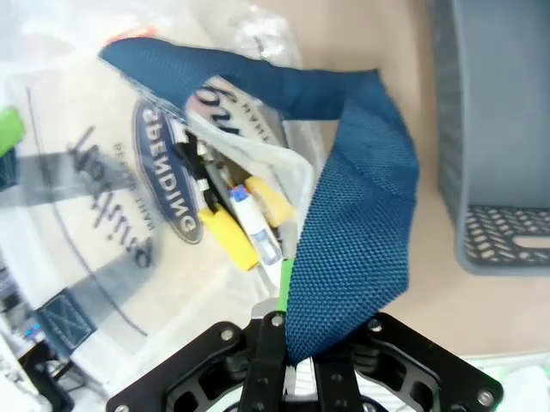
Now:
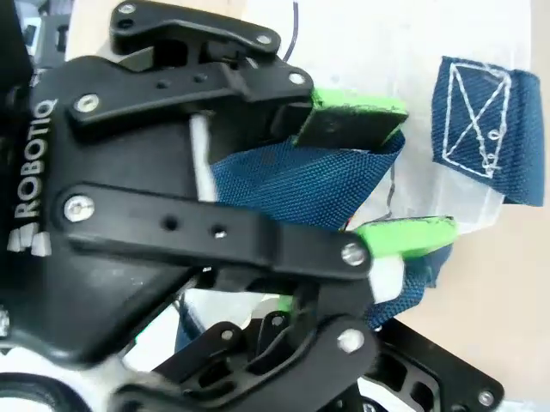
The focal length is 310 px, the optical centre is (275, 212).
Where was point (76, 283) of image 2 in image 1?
out of view
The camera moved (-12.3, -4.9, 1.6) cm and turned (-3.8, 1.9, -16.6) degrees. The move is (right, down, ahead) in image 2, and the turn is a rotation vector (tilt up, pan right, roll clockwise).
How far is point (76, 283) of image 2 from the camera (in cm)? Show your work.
In image 1: out of view, so can't triangulate
Depth by eye ≈ 5.5 cm
